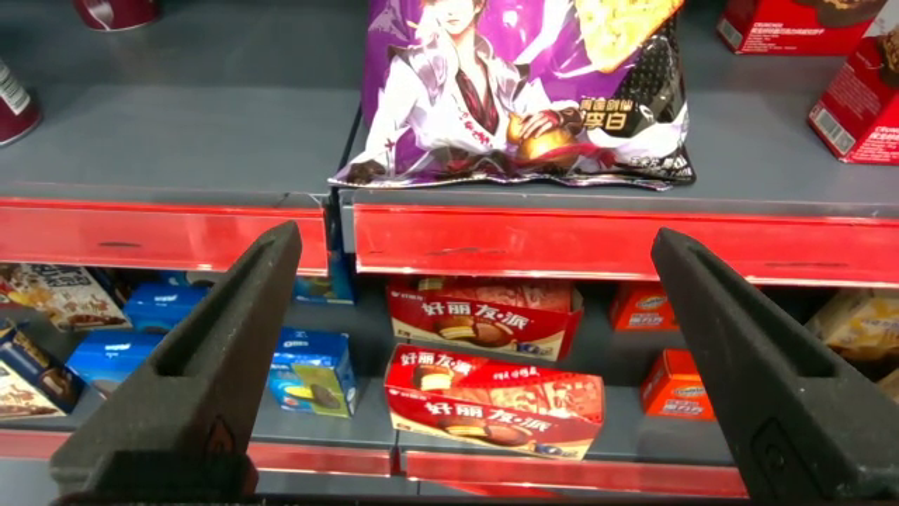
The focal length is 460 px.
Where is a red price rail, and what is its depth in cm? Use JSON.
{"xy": [563, 241], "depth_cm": 24.8}
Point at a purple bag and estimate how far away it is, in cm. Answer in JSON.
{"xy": [520, 92], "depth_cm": 20.7}
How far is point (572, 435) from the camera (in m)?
0.48
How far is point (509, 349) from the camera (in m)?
0.59
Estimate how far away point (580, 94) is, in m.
0.21
